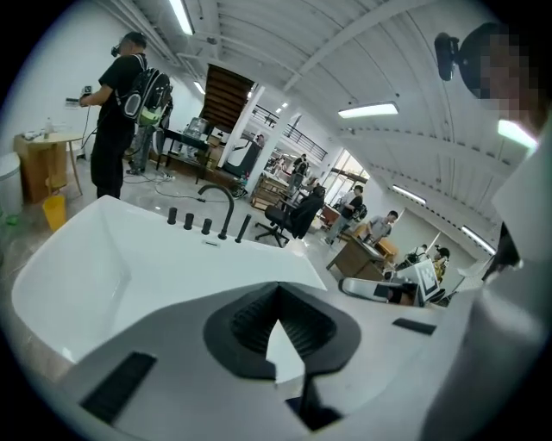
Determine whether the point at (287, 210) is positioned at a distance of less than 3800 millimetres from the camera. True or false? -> True.
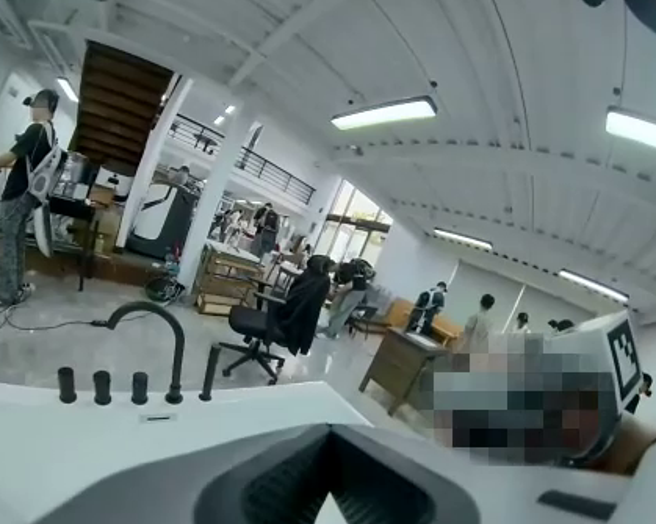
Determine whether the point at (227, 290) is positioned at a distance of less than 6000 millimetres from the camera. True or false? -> True.
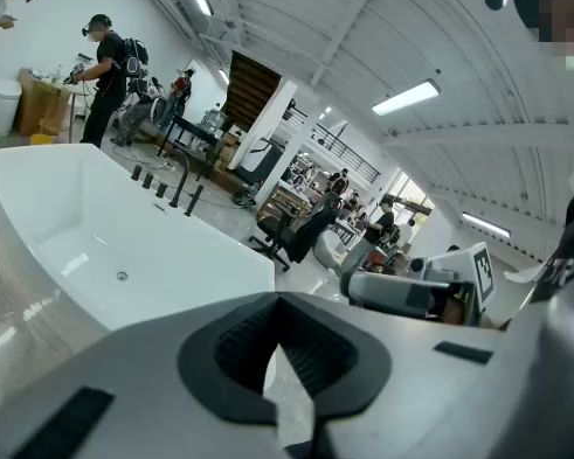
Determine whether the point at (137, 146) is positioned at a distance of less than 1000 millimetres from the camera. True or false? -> False.
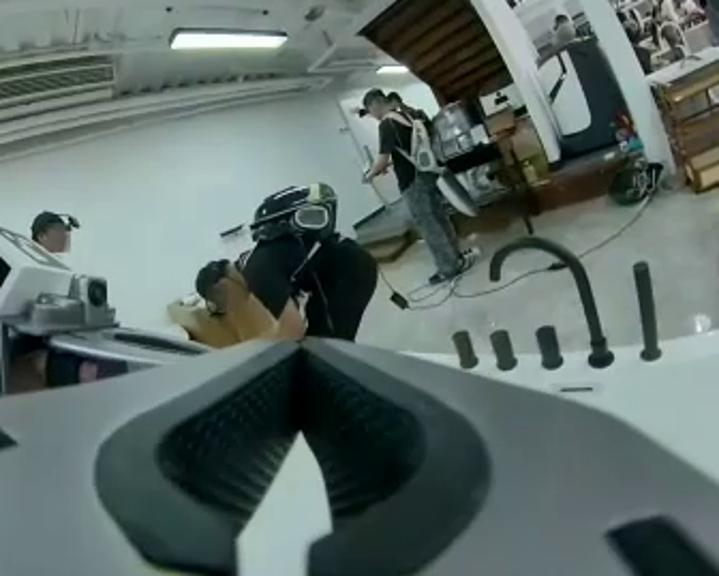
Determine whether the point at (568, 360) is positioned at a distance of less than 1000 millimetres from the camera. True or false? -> True.
